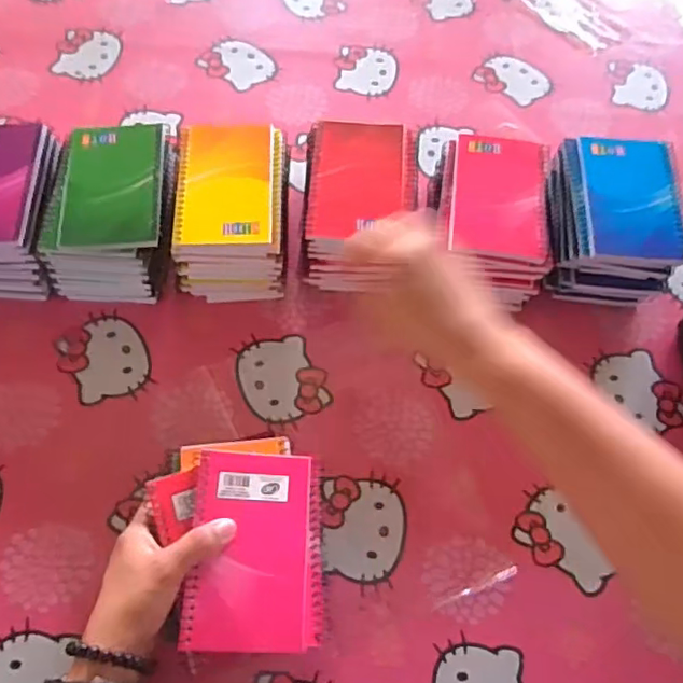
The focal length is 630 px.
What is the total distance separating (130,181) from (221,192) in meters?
0.080

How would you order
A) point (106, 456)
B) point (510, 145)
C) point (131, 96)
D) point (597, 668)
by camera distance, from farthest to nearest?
point (131, 96)
point (510, 145)
point (106, 456)
point (597, 668)

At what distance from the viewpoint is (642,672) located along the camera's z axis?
1.494ft

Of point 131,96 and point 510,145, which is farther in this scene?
point 131,96

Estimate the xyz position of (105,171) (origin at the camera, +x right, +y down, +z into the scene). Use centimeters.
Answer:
(-20.6, -14.8, 54.8)

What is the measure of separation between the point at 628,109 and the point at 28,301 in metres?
0.668

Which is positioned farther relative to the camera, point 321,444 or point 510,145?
point 510,145

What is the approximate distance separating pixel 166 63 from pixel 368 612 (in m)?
0.617

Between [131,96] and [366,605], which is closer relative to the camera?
[366,605]

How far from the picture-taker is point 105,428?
525 mm

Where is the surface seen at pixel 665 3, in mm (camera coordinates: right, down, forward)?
(414, -432, 807)

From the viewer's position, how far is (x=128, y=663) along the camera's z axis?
0.386 meters

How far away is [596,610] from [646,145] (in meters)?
0.403

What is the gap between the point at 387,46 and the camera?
0.746 meters

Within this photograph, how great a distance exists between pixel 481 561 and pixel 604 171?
1.164ft

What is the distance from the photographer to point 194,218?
0.527m

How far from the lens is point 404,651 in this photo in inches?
18.32

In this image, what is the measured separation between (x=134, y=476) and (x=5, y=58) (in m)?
0.521

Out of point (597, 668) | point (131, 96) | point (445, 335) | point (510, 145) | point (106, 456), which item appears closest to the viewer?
point (445, 335)

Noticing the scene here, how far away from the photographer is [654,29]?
2.576 feet

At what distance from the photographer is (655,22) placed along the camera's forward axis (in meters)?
0.791

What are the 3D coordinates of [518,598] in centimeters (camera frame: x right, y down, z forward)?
(13.6, 19.7, 48.3)

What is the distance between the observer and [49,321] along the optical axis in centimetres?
56.2
